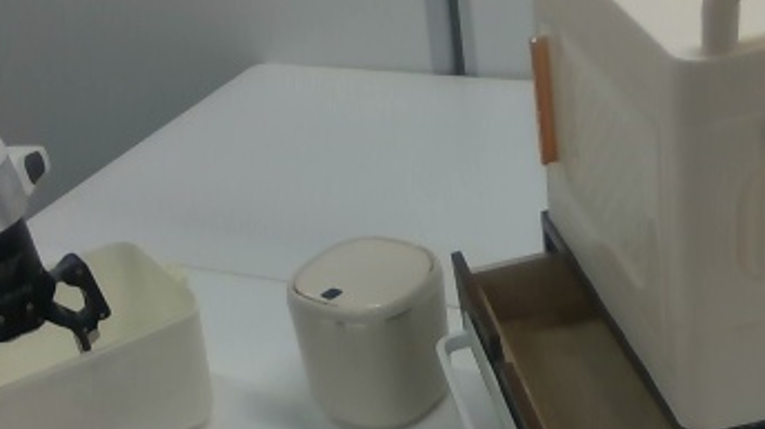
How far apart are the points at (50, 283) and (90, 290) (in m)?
0.04
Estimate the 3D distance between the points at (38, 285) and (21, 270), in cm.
4.0
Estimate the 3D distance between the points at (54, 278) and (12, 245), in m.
0.07
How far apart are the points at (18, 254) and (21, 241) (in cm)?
1.1
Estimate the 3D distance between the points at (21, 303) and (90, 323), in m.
0.07
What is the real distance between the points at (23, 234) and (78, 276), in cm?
7.0
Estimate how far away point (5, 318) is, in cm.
111.9
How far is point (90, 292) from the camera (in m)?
1.16
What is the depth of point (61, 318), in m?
1.15
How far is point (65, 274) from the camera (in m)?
1.15
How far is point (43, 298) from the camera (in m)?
1.14
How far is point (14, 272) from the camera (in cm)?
108.8
